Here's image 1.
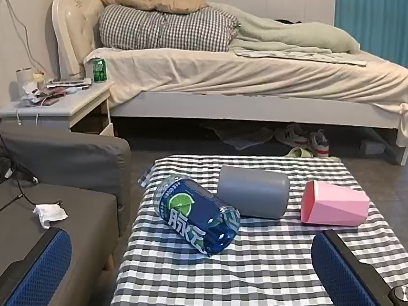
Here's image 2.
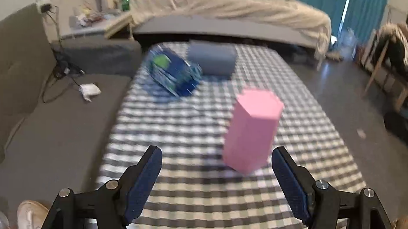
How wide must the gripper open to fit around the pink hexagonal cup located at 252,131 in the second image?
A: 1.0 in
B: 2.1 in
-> B: 2.1 in
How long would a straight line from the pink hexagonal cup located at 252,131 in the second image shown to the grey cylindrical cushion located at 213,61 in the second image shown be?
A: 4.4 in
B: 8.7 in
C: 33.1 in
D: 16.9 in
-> B: 8.7 in
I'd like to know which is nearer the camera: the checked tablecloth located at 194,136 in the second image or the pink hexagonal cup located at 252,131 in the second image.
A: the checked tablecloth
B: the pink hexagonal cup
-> B: the pink hexagonal cup
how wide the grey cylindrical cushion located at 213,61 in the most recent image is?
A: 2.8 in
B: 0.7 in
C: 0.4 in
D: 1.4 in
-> A: 2.8 in
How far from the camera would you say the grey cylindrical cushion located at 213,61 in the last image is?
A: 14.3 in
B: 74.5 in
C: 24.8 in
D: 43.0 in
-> A: 14.3 in
